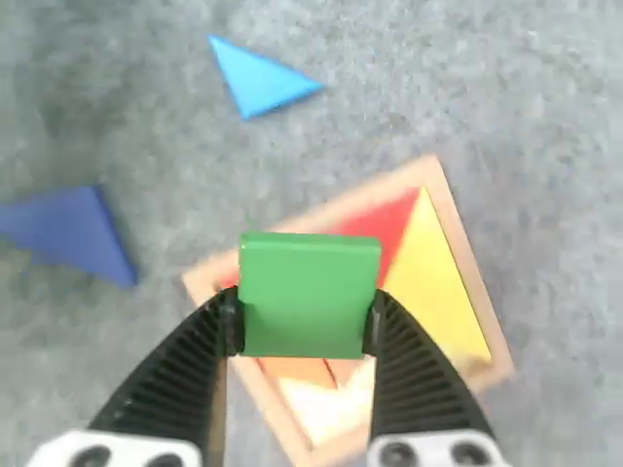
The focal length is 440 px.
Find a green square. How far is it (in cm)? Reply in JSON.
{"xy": [308, 284], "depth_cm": 12.2}
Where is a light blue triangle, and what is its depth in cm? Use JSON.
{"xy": [263, 85], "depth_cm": 17.9}
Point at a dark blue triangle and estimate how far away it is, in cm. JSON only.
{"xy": [65, 226], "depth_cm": 18.1}
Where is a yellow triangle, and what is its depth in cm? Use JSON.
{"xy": [422, 279], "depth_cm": 20.5}
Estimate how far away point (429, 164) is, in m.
0.202
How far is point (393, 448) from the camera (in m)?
0.075
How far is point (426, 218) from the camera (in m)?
0.199
